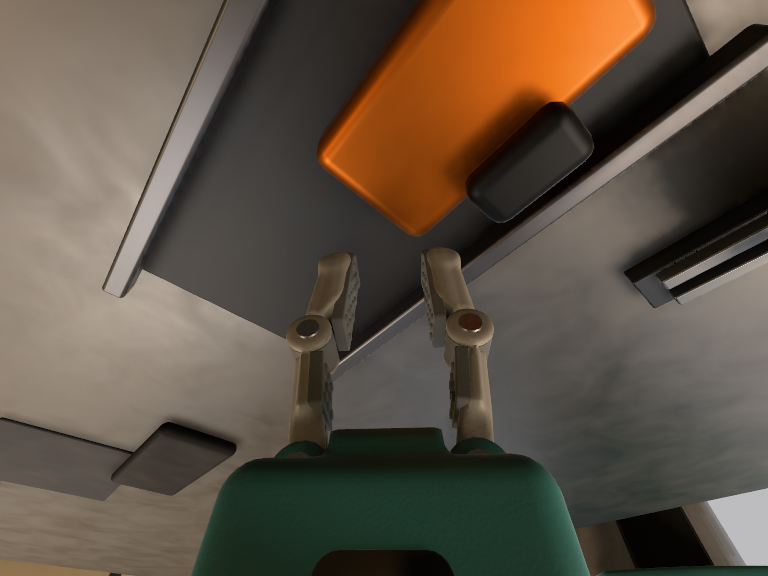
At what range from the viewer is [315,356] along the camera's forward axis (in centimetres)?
9.0

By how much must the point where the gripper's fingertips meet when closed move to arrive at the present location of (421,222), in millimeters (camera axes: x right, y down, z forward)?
(11, -23, 2)

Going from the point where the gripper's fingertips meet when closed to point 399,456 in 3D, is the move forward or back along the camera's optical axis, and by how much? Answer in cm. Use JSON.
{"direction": "back", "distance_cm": 6.1}

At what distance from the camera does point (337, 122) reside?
0.103 meters

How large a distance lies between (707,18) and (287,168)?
0.151 meters

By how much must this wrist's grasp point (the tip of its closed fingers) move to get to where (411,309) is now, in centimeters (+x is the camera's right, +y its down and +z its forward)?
(1.2, 1.1, 5.0)

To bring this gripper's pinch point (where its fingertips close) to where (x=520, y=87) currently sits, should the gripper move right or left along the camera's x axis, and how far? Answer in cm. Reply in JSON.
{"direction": "right", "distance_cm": 3.5}

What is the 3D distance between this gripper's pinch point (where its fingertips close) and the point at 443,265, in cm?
2.0

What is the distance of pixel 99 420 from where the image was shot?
11.69 inches

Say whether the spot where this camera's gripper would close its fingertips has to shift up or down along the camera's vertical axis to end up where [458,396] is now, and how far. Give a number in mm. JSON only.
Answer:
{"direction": "down", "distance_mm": 26}

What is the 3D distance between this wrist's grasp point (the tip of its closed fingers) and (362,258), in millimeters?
50

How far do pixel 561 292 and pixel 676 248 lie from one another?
54 millimetres

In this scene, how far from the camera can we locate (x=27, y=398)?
0.897 ft

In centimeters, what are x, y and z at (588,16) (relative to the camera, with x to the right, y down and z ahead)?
(5.0, -6.6, 8.3)

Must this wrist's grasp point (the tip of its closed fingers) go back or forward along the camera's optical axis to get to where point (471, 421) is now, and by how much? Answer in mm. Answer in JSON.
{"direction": "back", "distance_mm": 43}

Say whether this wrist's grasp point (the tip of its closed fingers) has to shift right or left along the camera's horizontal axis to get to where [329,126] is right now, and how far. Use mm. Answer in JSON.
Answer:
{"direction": "left", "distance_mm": 19}

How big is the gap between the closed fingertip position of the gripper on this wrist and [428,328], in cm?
9.9

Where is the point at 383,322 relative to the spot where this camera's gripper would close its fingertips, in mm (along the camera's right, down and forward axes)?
(-2, 19, 63)

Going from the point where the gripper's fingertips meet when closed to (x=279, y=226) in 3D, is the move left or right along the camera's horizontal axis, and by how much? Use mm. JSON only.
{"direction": "left", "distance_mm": 50}

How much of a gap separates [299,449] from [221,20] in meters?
0.114
